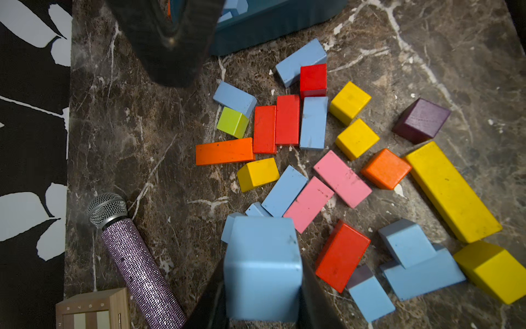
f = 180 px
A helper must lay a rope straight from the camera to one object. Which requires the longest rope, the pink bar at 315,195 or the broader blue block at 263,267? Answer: The pink bar
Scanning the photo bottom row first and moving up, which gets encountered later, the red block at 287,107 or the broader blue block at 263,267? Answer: The red block
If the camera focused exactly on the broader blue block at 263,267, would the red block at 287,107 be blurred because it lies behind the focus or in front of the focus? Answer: Behind the focus
